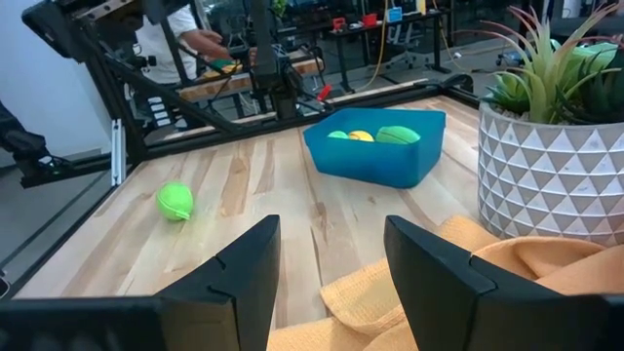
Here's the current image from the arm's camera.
[request] Which horizontal and vertical shift centers the end effector on the yellow cloth @ (x=577, y=267)? Report lengths in cm. Leave out the unit. Use signs: + is left and down.
[reply] (-18.2, 8.7)
[request] Still short of the blue container @ (x=393, y=165) after the jaws advance 10 cm straight ahead?
[reply] Yes.
[request] Looking at the gripper, is the lime toy @ (x=174, y=199) off to its left or its right?
[reply] left
[request] In the photo, does the blue container @ (x=393, y=165) appear to the left of the hand?
[reply] No.
